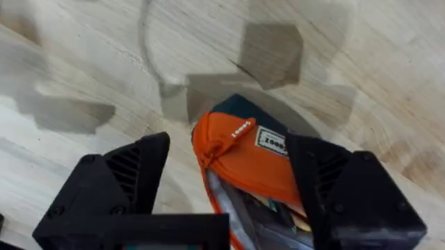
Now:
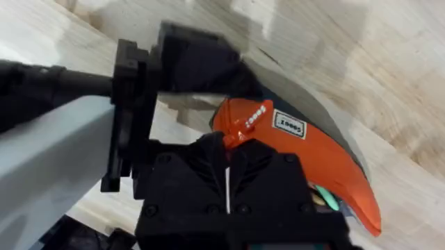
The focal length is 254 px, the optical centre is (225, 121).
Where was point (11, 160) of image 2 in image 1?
out of view
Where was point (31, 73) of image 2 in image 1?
out of view
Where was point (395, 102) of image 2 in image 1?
[386, 116]
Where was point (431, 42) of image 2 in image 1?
[425, 50]
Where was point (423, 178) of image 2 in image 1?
[414, 194]
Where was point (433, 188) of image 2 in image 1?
[425, 203]
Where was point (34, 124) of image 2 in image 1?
out of view
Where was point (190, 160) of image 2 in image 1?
on the gripper
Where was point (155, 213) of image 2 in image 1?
on the gripper
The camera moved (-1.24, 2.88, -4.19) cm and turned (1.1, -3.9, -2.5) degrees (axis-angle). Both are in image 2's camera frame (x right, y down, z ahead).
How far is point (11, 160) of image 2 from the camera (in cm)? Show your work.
In image 1: out of view, so can't triangulate
Estimated depth ≈ 9.4 cm
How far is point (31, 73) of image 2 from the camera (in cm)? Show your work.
In image 1: out of view, so can't triangulate
Estimated depth ≈ 15.3 cm
